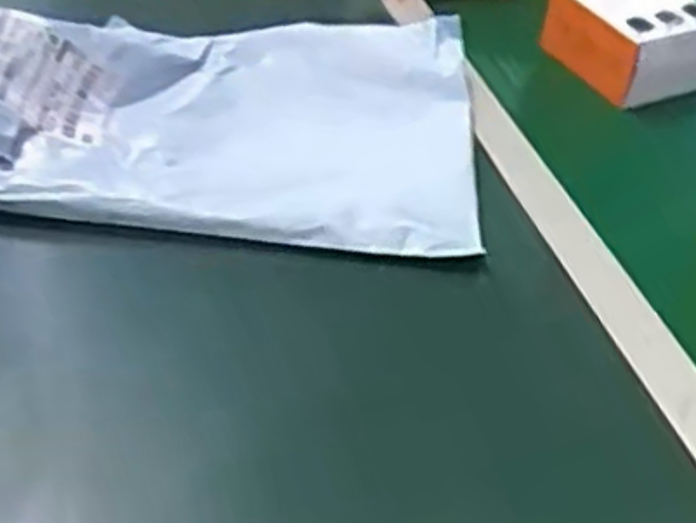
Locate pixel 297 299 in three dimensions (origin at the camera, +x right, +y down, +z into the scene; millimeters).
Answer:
(-31, 24, 658)

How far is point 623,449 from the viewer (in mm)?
606

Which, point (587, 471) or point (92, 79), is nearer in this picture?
point (587, 471)

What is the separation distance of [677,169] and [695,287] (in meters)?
0.12

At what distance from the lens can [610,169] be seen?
3.103 feet

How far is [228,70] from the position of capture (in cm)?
78.7

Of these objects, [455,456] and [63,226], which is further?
[63,226]

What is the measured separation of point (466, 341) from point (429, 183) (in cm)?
11.6

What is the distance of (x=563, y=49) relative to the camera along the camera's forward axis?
34.77 inches

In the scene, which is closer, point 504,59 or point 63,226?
point 63,226

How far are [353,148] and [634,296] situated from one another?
8.33 inches

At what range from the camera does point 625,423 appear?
615 mm

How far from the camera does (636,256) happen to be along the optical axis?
3.226ft

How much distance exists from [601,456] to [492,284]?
0.13 meters

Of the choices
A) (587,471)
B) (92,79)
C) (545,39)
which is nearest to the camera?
(587,471)

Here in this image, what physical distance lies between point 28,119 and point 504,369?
35.5 cm

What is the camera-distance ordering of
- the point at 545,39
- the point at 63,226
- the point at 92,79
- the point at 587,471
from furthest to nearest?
the point at 545,39
the point at 92,79
the point at 63,226
the point at 587,471

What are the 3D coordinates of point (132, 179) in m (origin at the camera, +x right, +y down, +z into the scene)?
(-0.143, -0.054, 0.697)

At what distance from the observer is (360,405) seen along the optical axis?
619 millimetres

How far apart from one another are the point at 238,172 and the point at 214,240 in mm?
50

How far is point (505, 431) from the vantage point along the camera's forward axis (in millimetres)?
618

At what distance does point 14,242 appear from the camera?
0.67m

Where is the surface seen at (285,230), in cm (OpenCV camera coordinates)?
(-4.0, -2.0, 67.5)
